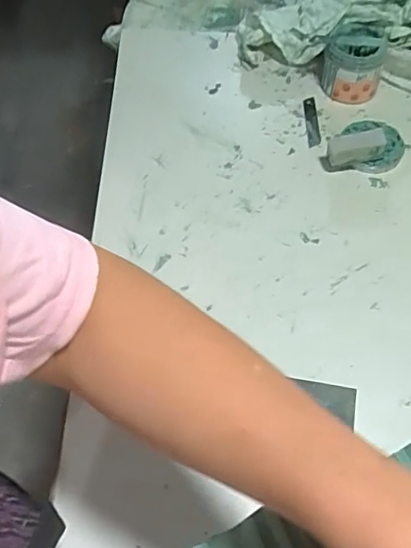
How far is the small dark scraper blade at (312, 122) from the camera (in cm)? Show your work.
Endpoints: (308, 97), (314, 146)
Actual size ≈ 6.7 cm
Size in the image = √((314 - 308)² + (146 - 97)²) = 49 px
Focal length ≈ 520 px
Depth = focal length × actual size / size in the image = 520 × 6.7 / 49 = 71.1 cm
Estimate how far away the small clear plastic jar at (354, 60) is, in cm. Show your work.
Endpoints: (354, 26), (354, 104)
Actual size ≈ 10.6 cm
Size in the image = 104 - 26 = 78 px
Depth = focal length × actual size / size in the image = 520 × 10.6 / 78 = 70.7 cm
